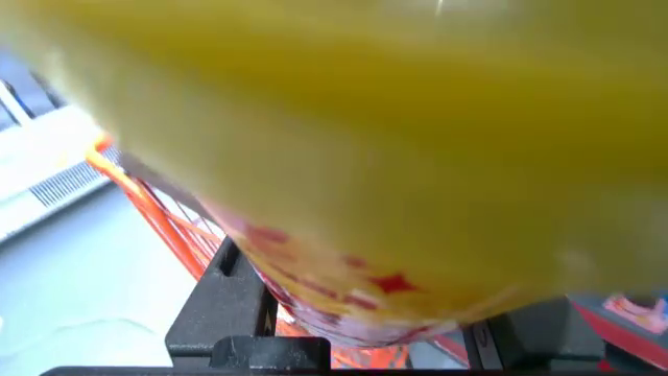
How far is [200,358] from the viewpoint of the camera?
66 mm

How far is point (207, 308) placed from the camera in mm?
74

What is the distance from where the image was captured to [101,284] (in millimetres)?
1331

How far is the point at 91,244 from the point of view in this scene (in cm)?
144.2

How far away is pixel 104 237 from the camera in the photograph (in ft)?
4.789

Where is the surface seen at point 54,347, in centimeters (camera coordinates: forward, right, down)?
(120.0, -99.7, 55.9)

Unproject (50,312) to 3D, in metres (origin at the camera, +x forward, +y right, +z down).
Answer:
(1.277, -1.077, 0.465)

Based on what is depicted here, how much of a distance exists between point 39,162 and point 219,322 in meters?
1.858

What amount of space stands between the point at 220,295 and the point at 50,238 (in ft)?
6.103

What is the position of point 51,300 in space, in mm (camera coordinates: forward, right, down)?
(1305, -1097, 426)

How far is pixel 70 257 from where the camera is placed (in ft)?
4.629

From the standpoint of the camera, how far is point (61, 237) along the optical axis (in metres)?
1.472

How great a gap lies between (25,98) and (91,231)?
61.4cm

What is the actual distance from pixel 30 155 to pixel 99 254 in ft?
1.705

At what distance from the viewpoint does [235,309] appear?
0.241 feet

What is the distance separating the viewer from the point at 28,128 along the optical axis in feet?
4.709
